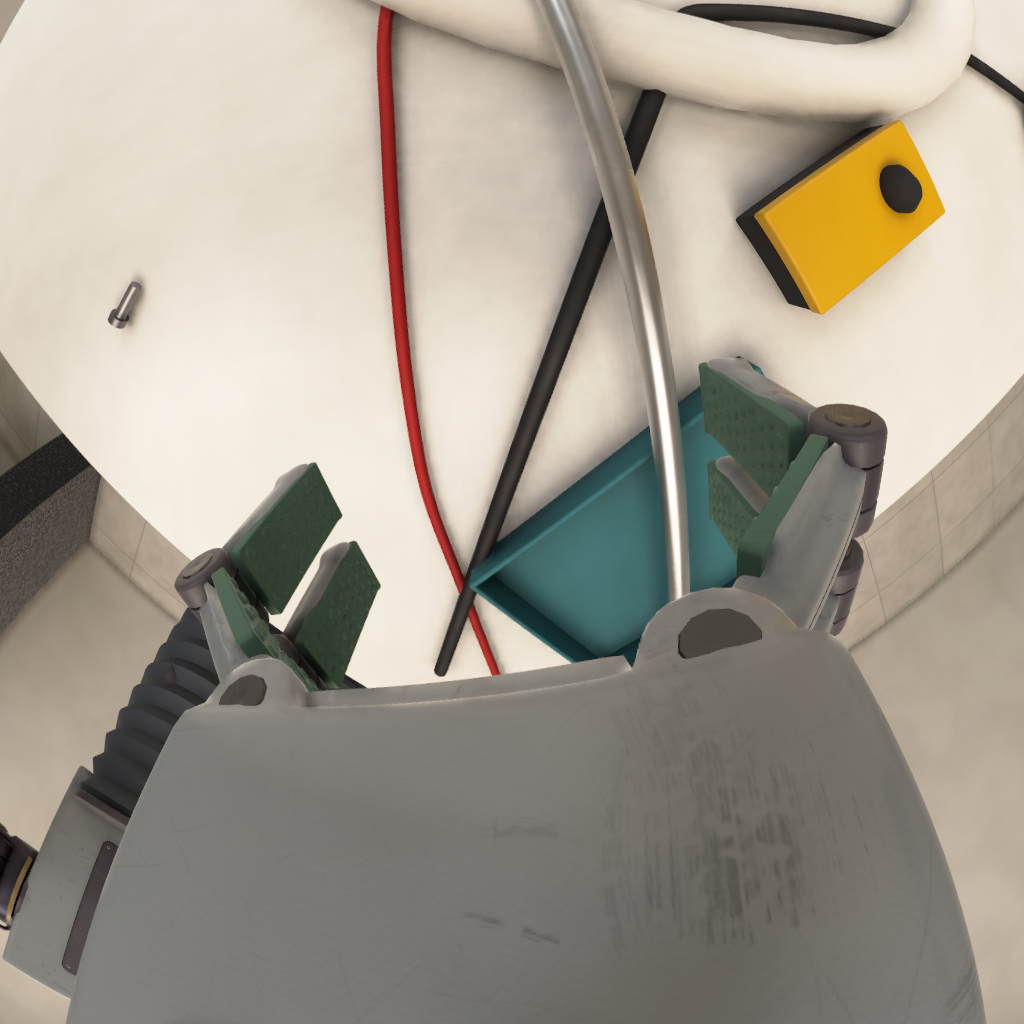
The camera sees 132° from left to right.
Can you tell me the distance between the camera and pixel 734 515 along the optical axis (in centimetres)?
10.7

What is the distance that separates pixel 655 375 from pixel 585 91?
5.18 inches

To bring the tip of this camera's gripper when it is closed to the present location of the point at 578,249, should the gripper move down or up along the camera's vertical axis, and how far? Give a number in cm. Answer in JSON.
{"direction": "up", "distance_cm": 12.8}

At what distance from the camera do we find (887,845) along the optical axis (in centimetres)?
1.5

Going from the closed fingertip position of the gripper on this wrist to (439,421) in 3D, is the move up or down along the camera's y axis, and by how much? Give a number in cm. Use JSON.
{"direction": "up", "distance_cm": 4.6}

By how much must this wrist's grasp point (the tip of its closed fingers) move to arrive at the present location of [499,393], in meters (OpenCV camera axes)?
(-0.009, -0.060, 0.117)

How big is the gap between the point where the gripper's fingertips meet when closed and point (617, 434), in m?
0.146

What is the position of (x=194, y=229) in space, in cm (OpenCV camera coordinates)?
(-19.5, -17.4, 18.6)

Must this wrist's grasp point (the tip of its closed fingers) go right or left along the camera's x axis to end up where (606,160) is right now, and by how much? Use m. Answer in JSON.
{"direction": "right", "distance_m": 0.036}

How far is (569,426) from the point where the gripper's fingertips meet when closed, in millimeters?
137

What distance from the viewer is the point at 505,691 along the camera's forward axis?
1.71 inches

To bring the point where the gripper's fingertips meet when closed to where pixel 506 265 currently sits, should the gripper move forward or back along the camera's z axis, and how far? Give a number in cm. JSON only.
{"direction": "forward", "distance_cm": 7.8}

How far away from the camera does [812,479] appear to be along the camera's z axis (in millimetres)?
54

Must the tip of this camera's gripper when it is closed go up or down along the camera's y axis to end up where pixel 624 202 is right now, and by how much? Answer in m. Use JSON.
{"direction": "up", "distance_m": 0.119}

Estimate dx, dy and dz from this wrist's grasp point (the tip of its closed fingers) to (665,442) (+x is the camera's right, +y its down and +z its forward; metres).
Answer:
(0.073, -0.027, 0.078)

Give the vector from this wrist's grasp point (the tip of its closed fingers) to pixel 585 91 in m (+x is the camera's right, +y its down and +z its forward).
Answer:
(0.028, -0.161, -0.009)

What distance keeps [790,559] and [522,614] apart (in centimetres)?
27.2

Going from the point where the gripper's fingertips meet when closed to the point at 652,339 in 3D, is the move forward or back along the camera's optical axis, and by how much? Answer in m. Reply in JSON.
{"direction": "forward", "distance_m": 0.051}

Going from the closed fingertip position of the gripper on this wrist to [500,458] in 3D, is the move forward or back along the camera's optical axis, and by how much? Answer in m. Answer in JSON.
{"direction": "forward", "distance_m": 0.138}
